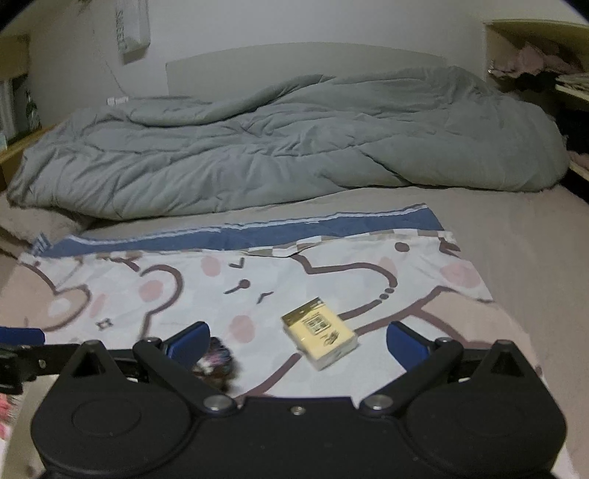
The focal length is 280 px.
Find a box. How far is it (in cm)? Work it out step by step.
Location: (320, 334)
Opposite edges: (297, 348), (338, 317)
Size in the image = sqrt((338 - 297)^2 + (348 - 317)^2) = 51 px
Actual size: about 5.5 cm
Distance from the camera = focal length * actual size / size in the image = 280 * 5.5 / 51 = 30.2 cm
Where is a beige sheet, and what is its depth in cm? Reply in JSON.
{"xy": [515, 239], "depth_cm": 41.3}
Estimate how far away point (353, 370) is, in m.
0.258
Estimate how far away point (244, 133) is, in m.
0.718
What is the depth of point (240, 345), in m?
0.297
